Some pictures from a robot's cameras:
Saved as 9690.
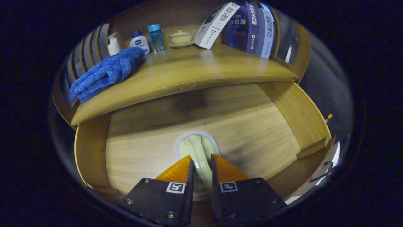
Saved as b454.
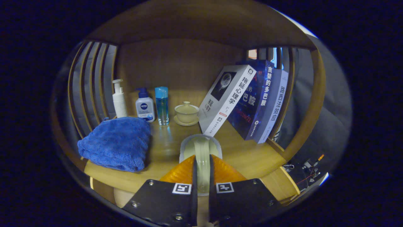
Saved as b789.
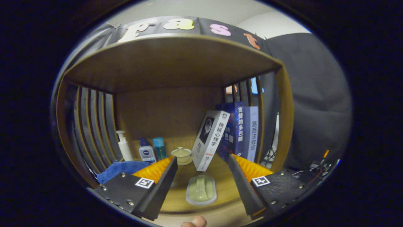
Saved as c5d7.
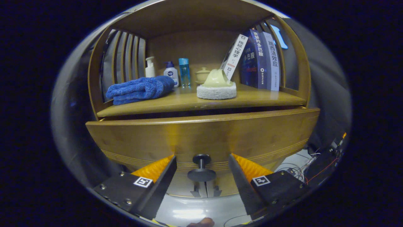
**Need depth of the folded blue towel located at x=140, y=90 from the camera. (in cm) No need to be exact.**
It's roughly 19 cm from the lens.

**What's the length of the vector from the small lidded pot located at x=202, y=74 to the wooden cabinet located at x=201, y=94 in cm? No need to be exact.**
roughly 23 cm

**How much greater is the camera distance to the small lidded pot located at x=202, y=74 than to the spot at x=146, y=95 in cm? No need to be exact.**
The small lidded pot located at x=202, y=74 is 15 cm farther back.

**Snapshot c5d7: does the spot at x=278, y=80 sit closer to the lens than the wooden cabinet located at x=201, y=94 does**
No.

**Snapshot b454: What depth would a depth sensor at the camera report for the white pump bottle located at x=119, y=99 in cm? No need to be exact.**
It's about 24 cm away.

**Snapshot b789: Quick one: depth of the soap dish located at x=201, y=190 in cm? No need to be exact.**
That's 17 cm.

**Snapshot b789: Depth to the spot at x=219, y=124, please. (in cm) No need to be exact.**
31 cm or so.

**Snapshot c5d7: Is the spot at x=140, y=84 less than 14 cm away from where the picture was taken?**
No.

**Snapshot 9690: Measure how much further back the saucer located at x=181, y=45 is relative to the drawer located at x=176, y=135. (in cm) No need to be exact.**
Looks like 5 cm.

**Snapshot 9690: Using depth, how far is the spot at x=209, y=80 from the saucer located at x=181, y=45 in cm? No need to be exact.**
Looks like 24 cm.

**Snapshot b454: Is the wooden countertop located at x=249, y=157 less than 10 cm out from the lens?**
No.

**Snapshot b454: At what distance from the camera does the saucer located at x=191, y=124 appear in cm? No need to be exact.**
Estimated at 33 cm.

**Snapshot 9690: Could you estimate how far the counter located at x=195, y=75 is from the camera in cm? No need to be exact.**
Roughly 12 cm from the viewpoint.

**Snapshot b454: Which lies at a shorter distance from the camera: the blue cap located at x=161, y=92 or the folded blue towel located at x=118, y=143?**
The folded blue towel is nearer.

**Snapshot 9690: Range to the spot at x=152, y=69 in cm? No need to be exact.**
The camera is 15 cm from the spot at x=152, y=69.

